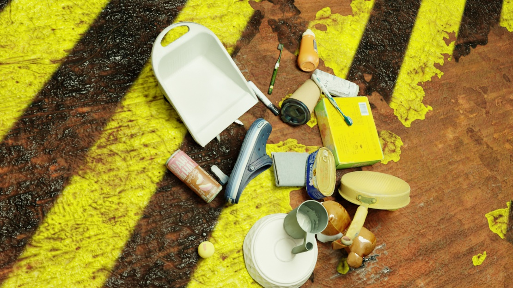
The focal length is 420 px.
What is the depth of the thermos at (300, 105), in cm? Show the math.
Edges: (283, 121), (320, 89)
True span across the view ≈ 14.3 cm
Apparent span = √((320 - 283)² + (121 - 89)²) = 49 px
Distance = focal length × true span / apparent span = 420 × 14.3 / 49 = 122.6 cm
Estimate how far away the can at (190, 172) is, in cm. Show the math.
Edges: (170, 155), (216, 195)
True span across the view ≈ 15.3 cm
Apparent span = √((216 - 170)² + (195 - 155)²) = 61 px
Distance = focal length × true span / apparent span = 420 × 15.3 / 61 = 105.3 cm
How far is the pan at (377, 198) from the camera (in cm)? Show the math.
Edges: (350, 172), (350, 245)
True span across the view ≈ 19.2 cm
Apparent span = 245 - 172 = 73 px
Distance = focal length × true span / apparent span = 420 × 19.2 / 73 = 110.5 cm
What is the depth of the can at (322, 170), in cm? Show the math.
Edges: (321, 147), (321, 199)
True span across the view ≈ 14.3 cm
Apparent span = 199 - 147 = 52 px
Distance = focal length × true span / apparent span = 420 × 14.3 / 52 = 115.5 cm
